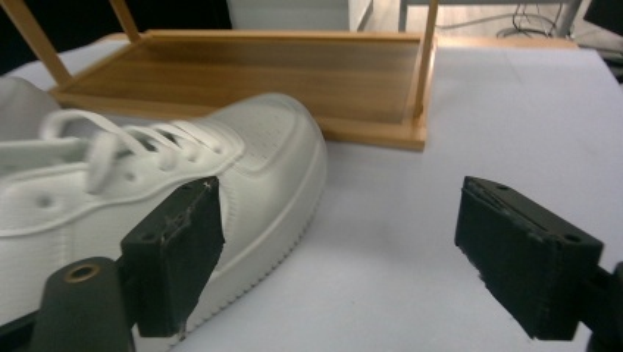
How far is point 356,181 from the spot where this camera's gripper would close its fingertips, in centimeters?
13.6

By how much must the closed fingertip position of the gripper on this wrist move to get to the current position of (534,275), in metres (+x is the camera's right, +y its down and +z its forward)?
(0.039, 0.015, -0.044)

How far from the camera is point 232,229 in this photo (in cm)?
16.4

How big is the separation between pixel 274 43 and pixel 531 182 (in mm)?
357

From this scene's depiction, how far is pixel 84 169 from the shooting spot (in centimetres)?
13.3

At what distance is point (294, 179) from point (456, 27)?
2207mm

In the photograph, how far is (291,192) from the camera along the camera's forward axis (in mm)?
192

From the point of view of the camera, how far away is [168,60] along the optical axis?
1.457ft

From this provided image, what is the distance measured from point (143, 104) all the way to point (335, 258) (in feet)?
0.94

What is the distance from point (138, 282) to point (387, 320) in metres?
0.14

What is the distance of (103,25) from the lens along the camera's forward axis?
1.30m

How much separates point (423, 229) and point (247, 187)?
0.384 feet

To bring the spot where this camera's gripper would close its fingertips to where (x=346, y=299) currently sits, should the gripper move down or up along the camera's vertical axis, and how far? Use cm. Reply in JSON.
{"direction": "down", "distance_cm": 6.4}

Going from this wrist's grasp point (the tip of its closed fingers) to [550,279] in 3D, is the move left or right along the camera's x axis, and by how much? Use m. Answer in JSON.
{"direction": "right", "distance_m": 0.041}

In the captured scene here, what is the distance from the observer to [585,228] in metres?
0.20

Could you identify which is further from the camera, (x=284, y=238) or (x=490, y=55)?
(x=490, y=55)

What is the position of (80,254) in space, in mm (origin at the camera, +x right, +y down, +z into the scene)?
(-93, 32, 128)

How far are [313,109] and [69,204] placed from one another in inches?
8.89

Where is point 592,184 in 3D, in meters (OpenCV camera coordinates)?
(0.195, 0.006, 0.219)

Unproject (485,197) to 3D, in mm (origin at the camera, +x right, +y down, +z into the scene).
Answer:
(46, 6, 84)

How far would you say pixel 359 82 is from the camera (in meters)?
0.34

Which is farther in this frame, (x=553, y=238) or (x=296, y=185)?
(x=296, y=185)

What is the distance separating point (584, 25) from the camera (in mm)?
1619

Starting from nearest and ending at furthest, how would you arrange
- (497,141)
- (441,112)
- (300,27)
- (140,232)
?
(140,232)
(497,141)
(441,112)
(300,27)

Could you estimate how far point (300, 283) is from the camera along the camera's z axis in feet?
0.62

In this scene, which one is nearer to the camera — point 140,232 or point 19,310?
point 140,232

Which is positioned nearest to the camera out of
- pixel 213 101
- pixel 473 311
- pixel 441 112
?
pixel 473 311
